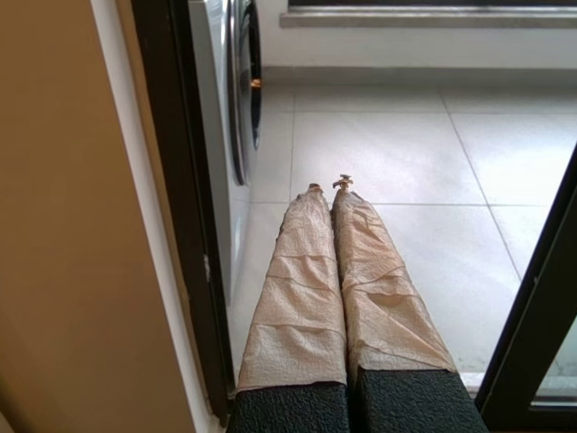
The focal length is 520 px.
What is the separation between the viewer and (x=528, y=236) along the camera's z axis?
1456 mm

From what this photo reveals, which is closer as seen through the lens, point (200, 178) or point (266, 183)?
point (200, 178)

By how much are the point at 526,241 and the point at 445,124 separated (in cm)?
63.6

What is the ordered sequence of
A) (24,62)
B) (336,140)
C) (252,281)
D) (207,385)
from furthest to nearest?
(336,140) > (252,281) > (207,385) > (24,62)

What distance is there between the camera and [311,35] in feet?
6.696

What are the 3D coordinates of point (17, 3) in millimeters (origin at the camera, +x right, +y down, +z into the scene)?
(-222, -174, 422)

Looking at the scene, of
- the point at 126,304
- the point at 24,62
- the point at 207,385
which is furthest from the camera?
the point at 207,385

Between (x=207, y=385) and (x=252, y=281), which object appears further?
(x=252, y=281)

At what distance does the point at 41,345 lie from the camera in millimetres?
694

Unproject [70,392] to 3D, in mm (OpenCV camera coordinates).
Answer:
(-330, 265, 763)

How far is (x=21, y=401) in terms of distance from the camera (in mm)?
780

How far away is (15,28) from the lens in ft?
1.426

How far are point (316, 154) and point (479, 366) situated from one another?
92.1 centimetres

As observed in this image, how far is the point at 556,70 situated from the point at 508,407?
1.652 m

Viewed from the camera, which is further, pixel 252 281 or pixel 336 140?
pixel 336 140

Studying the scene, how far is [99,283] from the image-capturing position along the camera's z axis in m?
0.618

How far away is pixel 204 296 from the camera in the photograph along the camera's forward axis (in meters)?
0.752

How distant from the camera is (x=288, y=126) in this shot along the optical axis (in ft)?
6.353

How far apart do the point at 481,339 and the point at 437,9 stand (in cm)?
135.3

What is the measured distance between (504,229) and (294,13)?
3.771 ft

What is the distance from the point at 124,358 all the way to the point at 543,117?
5.831 feet

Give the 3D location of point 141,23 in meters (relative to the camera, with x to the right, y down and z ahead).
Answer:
(-0.141, -0.184, 0.496)

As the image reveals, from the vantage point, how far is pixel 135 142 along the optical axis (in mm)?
529
